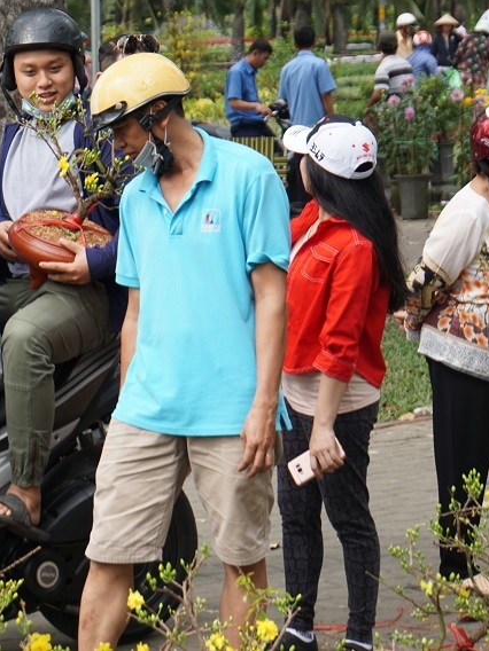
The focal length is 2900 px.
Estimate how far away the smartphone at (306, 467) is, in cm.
845.0
